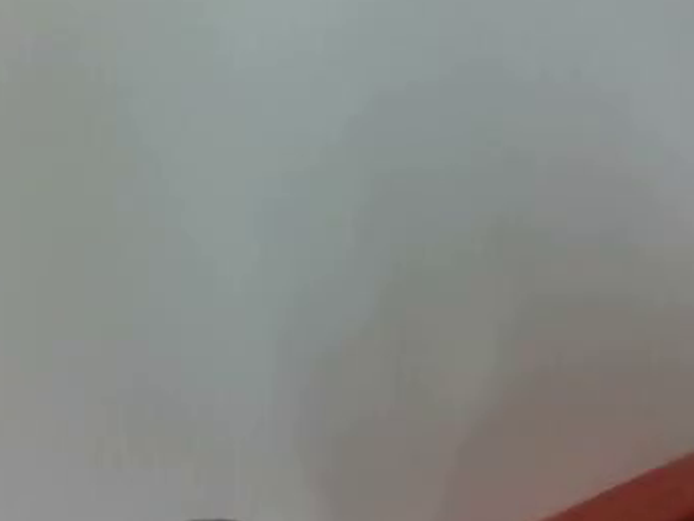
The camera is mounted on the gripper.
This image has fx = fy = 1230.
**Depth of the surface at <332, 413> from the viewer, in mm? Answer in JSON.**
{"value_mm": 186}

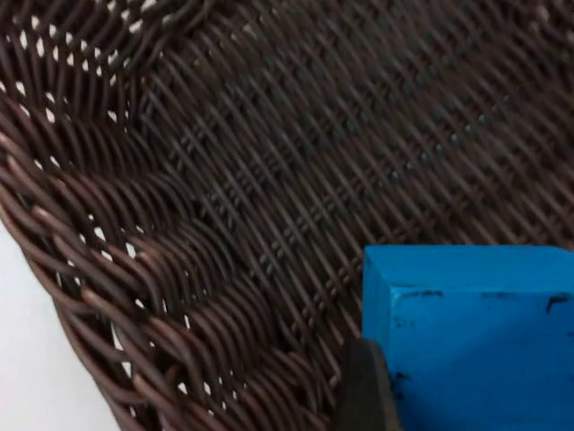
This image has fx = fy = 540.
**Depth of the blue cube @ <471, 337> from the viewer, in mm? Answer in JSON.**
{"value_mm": 100}

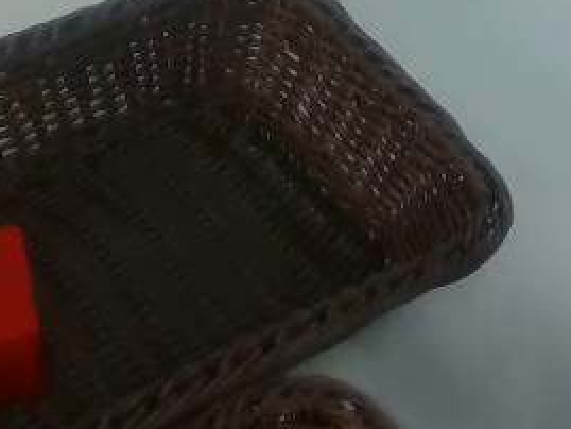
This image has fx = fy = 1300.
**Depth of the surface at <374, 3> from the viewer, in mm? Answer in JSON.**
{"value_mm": 691}

